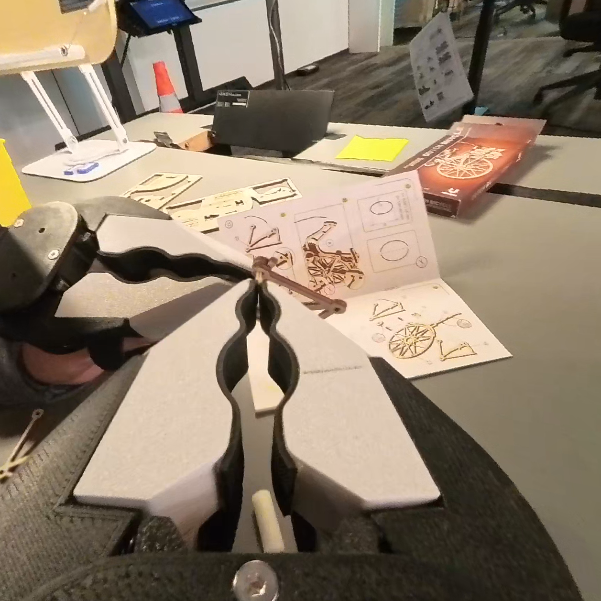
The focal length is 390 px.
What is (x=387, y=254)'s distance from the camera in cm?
31.7

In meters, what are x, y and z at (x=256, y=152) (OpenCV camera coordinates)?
(-0.084, -0.264, 0.700)

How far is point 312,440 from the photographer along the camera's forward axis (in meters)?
0.074

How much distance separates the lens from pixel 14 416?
243mm

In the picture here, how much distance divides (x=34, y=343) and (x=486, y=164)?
444mm

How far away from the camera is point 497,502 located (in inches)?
2.60

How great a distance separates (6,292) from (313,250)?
0.207 meters

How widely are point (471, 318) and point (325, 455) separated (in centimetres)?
24.0

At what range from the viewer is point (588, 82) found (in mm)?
2393

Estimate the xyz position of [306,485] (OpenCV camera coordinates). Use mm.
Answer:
(1, 33, 68)

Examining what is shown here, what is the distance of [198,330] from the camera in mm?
103

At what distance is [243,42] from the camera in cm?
382.3

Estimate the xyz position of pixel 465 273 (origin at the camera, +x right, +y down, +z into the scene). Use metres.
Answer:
(0.129, -0.021, 0.324)

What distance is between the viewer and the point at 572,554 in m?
0.169

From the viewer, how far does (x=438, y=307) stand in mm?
294
